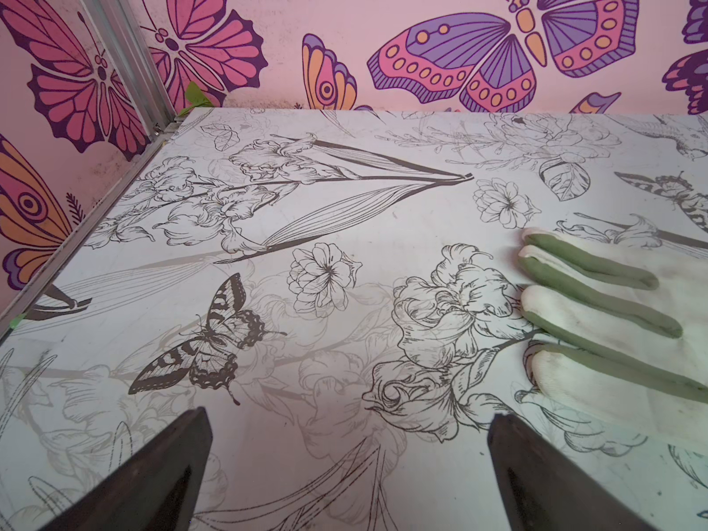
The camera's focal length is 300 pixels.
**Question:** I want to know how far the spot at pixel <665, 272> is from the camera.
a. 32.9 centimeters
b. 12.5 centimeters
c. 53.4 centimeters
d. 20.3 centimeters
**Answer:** d

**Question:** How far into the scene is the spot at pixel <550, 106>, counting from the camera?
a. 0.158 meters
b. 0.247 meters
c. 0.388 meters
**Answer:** c

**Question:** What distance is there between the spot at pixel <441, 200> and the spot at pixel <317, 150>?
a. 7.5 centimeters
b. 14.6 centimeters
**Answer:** b

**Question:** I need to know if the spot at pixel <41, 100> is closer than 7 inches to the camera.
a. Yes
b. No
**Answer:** b

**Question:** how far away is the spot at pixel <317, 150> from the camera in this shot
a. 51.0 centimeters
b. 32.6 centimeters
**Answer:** b

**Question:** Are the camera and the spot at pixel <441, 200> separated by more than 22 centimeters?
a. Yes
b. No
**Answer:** a

